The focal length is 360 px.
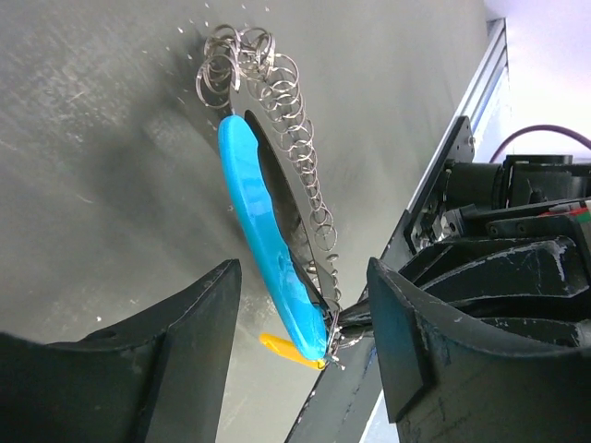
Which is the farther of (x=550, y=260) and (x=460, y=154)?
(x=460, y=154)

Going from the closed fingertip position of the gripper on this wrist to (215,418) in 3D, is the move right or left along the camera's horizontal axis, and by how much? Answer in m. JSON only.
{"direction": "left", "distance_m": 0.027}

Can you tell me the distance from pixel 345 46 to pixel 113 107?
181 millimetres

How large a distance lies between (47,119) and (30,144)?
11 millimetres

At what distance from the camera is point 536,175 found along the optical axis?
1.099ft

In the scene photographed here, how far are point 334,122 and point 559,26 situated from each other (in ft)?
1.55

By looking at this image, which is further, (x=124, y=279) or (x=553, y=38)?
(x=553, y=38)

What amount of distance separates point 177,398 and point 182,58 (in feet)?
0.50

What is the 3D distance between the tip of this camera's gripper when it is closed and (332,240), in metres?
0.14

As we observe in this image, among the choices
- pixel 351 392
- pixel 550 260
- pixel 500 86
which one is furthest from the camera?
pixel 500 86

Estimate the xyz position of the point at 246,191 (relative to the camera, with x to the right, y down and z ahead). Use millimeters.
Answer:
(-20, -11, 131)

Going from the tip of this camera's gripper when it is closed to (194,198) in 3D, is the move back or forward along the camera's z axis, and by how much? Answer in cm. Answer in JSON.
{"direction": "forward", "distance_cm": 3.9}

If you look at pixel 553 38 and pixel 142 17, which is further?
pixel 553 38

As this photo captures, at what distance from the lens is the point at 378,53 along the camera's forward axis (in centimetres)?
30.1

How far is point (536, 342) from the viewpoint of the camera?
68mm

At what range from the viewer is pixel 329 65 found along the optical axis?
0.26m

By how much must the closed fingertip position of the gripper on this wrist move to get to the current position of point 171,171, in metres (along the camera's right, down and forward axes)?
(-0.064, -0.044, 0.027)

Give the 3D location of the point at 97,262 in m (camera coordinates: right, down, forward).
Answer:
(-0.088, 0.018, 0.156)

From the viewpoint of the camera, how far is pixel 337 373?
32.2 cm

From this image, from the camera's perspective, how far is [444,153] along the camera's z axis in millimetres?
435

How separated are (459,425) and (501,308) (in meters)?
0.11

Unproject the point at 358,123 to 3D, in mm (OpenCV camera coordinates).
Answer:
(48, -81, 295)

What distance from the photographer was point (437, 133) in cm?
42.1

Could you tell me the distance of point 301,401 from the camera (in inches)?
11.39

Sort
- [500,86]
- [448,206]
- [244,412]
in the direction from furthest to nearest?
[500,86] > [448,206] > [244,412]

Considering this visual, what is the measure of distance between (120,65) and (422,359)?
159 millimetres

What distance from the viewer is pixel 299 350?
15.3 cm
